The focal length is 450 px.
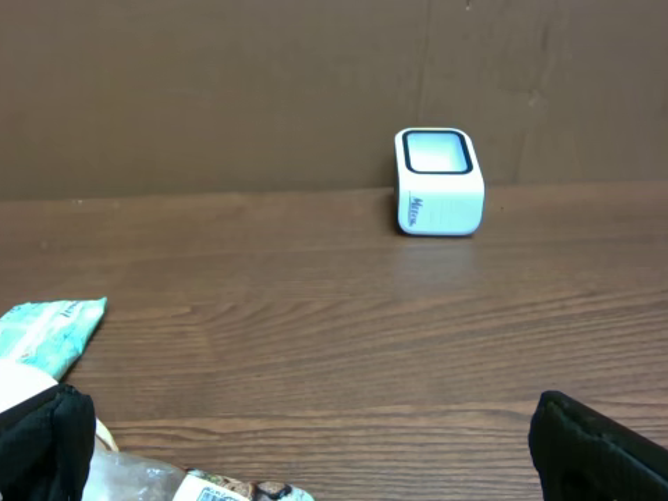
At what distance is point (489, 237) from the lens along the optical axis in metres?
0.51

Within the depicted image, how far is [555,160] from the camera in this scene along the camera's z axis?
2.099 feet

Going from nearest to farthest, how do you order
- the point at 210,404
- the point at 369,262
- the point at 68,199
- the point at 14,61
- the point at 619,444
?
the point at 619,444 < the point at 210,404 < the point at 369,262 < the point at 14,61 < the point at 68,199

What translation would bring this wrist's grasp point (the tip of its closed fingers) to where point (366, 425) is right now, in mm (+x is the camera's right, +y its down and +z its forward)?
(28, 79, 197)

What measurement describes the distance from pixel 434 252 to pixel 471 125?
8.69 inches

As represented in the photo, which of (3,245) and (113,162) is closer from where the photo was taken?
(3,245)

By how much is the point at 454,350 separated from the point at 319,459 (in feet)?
0.46

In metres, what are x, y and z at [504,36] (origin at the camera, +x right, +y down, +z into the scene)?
(0.204, -0.256, 0.553)

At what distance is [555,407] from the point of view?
0.09 metres

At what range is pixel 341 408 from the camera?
0.993 ft

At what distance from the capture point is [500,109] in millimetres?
598

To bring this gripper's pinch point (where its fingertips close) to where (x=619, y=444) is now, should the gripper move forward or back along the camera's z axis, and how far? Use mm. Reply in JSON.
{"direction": "back", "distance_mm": 21}

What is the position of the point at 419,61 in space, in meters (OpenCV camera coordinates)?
(0.105, -0.232, 0.562)

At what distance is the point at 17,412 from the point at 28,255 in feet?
1.59

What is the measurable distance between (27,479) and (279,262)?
38.7 cm

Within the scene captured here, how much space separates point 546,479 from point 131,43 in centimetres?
60.6

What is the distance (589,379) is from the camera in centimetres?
33.2

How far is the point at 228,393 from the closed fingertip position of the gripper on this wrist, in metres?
0.24

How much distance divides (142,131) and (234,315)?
0.34 m

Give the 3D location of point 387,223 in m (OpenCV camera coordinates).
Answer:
(0.062, -0.032, 0.539)

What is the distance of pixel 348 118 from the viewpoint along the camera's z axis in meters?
0.59

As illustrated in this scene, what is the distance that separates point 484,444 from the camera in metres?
0.28

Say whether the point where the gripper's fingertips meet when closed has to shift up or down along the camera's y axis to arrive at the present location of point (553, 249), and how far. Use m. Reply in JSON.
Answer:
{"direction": "up", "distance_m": 0.035}

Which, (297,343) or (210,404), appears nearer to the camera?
(210,404)

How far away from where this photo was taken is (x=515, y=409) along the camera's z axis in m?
0.31

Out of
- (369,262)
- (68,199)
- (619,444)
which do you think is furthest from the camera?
(68,199)

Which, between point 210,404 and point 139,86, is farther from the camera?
point 139,86
